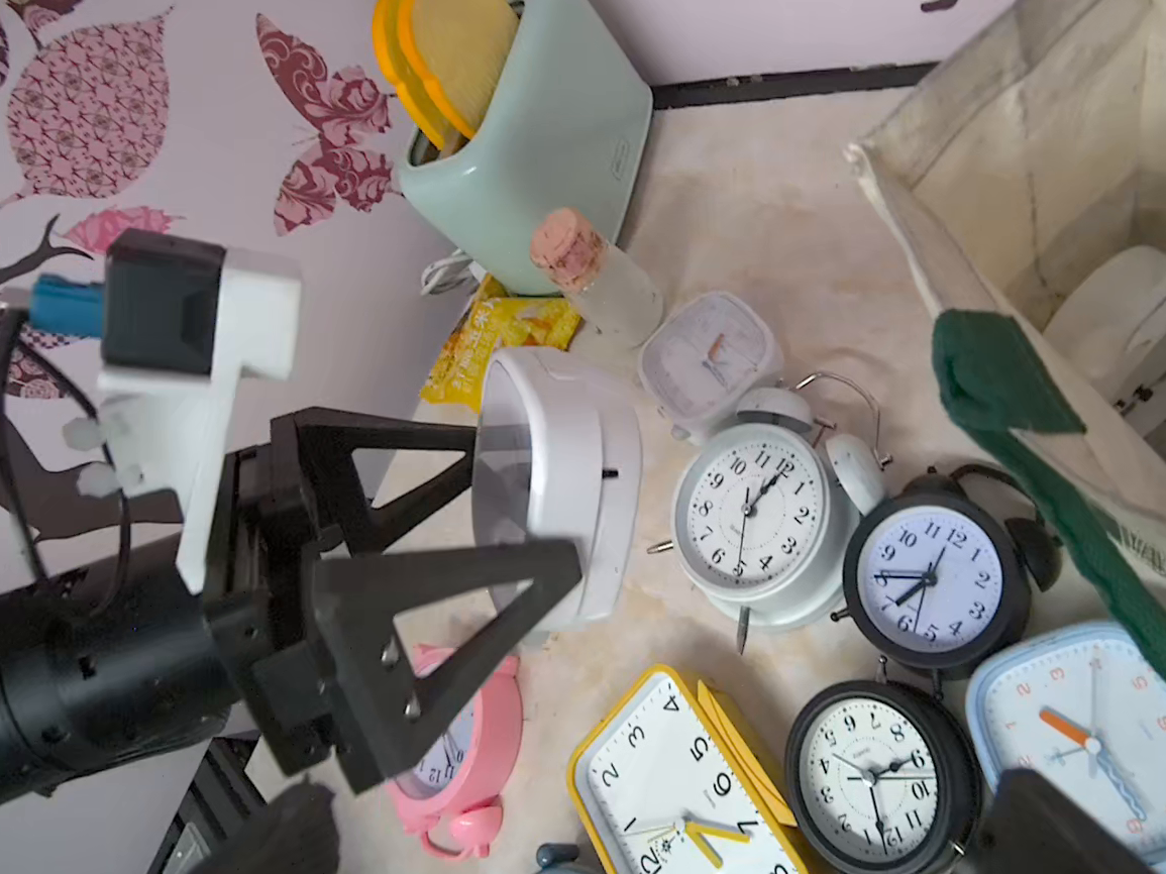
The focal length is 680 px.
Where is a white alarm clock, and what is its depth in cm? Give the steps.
Pixel: (771, 507)
Edge pixels: (697, 458), (842, 561)
Apparent size = √((842 − 697)² + (561 − 458)²) = 178 px
Actual size ≈ 11.0 cm
Depth = focal length × actual size / apparent size = 680 × 11.0 / 178 = 42.0 cm
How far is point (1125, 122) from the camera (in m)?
0.284
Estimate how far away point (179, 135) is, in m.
0.568
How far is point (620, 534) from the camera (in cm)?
24.8
